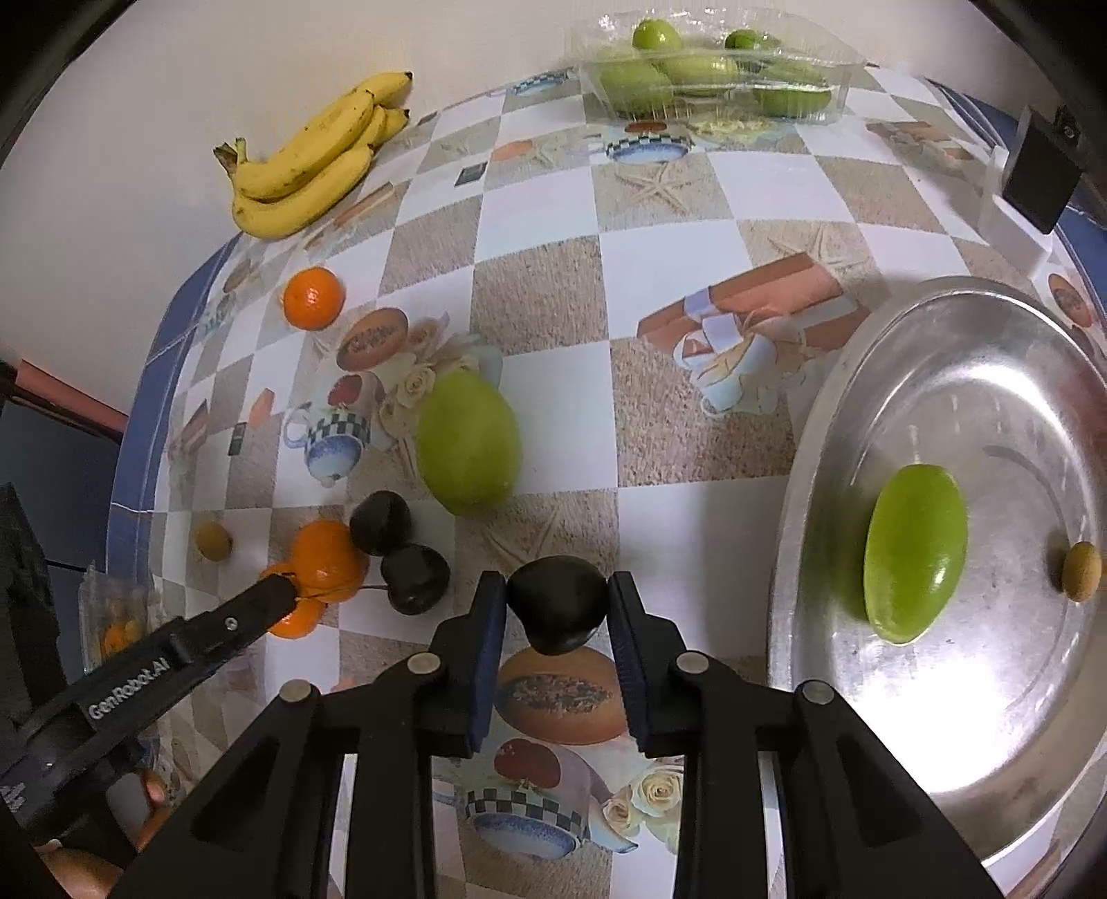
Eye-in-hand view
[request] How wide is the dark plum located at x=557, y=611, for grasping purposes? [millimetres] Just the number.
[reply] 28
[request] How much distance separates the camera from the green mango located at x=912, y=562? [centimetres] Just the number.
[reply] 8.7
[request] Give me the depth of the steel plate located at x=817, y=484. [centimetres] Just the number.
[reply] 10.2
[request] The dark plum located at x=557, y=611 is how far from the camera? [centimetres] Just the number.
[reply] 11.5
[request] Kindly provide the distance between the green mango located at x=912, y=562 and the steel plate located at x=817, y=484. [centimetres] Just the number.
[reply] 4.0
